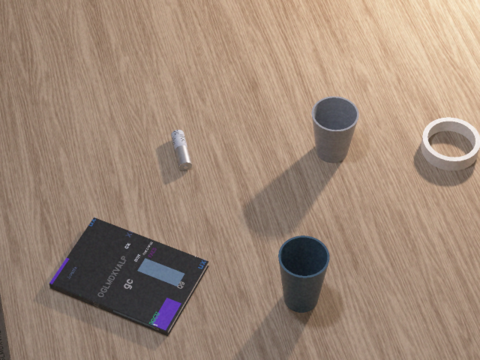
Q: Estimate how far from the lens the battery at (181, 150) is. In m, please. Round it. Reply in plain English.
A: The battery at (181, 150) sits about 1.8 m away.
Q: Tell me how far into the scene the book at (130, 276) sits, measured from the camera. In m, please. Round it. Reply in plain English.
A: Roughly 1.7 m.
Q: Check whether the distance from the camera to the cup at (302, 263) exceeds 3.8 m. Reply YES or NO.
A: NO
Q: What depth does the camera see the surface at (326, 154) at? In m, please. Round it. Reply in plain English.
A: It's 1.8 m away.
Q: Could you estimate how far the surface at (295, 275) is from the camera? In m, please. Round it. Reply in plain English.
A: I'd say 1.6 m.
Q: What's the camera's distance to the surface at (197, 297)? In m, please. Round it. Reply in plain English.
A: Depth: 1.7 m.
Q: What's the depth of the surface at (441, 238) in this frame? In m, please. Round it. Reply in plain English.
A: Estimated at 1.8 m.
